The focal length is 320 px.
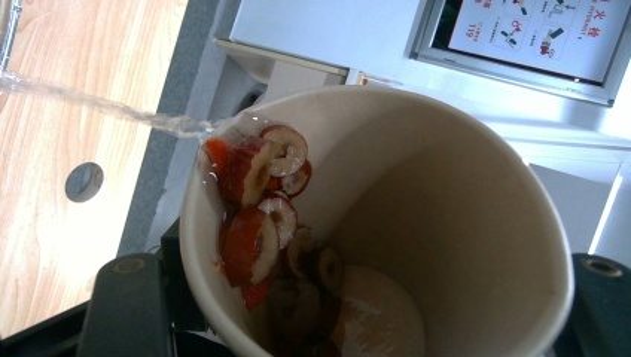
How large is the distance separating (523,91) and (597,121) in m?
0.304

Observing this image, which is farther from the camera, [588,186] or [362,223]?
[588,186]

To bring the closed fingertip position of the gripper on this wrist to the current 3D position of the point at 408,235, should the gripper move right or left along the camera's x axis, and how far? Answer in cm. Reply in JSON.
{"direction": "right", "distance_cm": 2.8}

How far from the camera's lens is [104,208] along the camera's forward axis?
421 mm

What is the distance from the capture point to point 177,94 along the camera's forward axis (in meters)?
1.414

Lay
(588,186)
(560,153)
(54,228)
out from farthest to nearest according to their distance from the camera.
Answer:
(560,153) → (588,186) → (54,228)

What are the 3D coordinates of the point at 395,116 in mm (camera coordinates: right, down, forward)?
(24, -19, 97)

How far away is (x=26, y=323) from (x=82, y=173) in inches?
7.09

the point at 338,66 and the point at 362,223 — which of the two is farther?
the point at 338,66

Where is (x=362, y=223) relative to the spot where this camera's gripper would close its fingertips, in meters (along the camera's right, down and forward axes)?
(0.012, 0.011, 0.027)

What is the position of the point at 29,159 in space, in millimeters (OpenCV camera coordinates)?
(-276, -19, 310)

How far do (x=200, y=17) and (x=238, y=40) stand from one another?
0.653ft

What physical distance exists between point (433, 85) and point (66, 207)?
135.9 centimetres

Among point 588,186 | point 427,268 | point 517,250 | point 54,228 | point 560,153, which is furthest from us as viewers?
point 560,153

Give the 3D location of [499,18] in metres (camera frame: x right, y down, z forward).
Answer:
(0.752, -0.653, 1.300)

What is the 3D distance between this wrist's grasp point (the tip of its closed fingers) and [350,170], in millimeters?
14

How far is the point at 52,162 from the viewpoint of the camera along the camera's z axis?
0.334 metres

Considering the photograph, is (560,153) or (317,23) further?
(560,153)

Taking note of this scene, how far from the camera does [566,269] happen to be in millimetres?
61

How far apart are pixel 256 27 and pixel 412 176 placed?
160.3 centimetres

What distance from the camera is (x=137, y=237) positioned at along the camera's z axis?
1460 millimetres

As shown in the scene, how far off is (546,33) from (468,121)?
5.189ft

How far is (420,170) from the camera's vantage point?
0.105m

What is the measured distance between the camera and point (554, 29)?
126.5 cm

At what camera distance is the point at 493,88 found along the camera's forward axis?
133.6cm

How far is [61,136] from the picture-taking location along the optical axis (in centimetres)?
33.3

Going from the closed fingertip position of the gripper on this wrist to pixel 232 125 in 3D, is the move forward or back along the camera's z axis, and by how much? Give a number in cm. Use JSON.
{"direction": "back", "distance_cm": 2.5}
